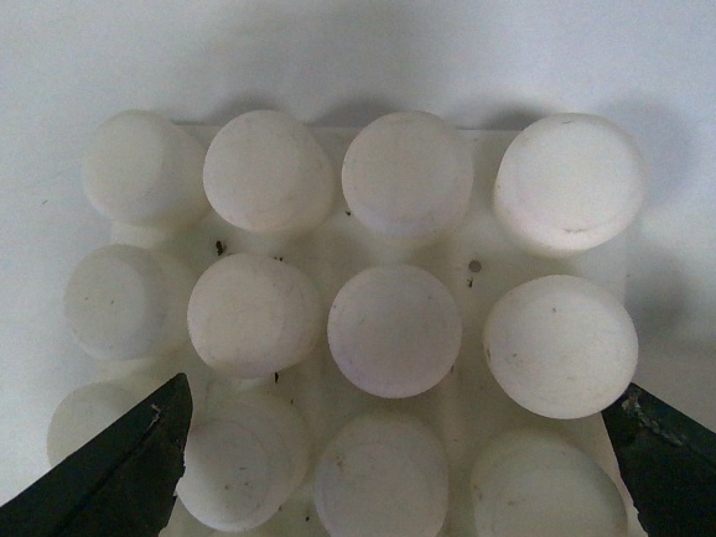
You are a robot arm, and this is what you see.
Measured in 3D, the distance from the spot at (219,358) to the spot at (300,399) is twenty-two millimetres.
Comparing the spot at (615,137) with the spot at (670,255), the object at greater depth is the spot at (670,255).
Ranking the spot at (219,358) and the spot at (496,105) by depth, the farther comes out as the spot at (496,105).
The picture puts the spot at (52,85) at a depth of one hundred fifty millimetres.
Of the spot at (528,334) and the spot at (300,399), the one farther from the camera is the spot at (300,399).
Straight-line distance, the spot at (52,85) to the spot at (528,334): one hundred fifty-five millimetres.
